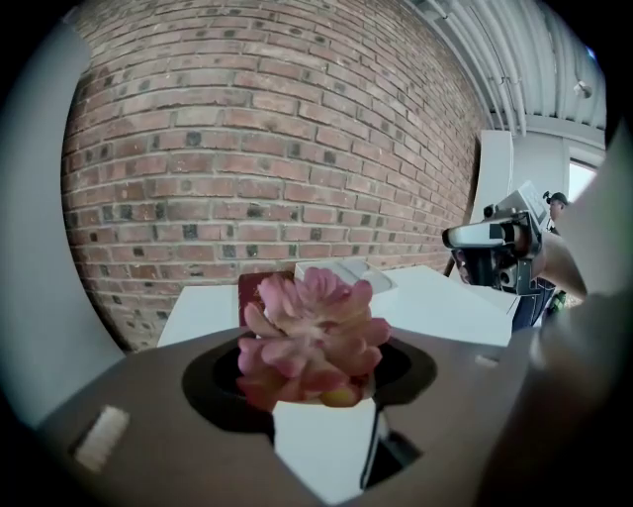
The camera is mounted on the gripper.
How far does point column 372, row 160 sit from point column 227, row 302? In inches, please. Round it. 25 inches
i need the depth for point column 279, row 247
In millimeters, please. 442 millimeters
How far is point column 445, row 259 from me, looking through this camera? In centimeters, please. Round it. 104 centimeters
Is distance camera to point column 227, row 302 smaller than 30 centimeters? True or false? false
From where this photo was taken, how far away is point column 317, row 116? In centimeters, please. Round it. 33 centimeters
